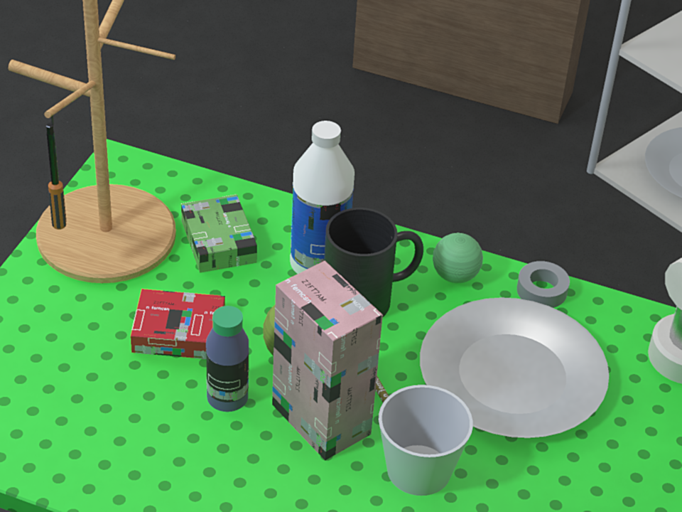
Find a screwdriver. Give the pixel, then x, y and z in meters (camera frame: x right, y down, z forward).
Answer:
[55,184], at (-0.295, -0.074, 1.616)

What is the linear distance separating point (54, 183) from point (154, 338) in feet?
0.636

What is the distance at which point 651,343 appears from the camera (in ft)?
5.567

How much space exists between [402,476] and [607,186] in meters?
1.464

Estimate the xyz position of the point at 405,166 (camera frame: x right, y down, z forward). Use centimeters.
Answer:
(11.9, -16.7, 290.5)

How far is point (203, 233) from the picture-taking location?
1.775 meters

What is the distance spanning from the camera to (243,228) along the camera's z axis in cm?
178.4

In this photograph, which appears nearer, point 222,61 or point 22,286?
point 22,286

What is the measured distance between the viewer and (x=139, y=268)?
1.752 meters

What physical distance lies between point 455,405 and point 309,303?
7.32 inches

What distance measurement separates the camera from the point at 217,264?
176.8cm

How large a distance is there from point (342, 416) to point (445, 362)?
0.172 meters

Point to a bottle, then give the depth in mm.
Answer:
(318,194), 1681 mm

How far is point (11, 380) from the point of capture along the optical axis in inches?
64.51

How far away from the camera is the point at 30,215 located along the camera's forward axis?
2756mm

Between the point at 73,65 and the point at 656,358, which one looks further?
the point at 73,65

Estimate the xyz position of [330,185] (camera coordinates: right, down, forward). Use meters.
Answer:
(-0.011, -0.075, 1.677)

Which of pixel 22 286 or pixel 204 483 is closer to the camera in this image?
pixel 204 483

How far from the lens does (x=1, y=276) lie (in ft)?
5.740
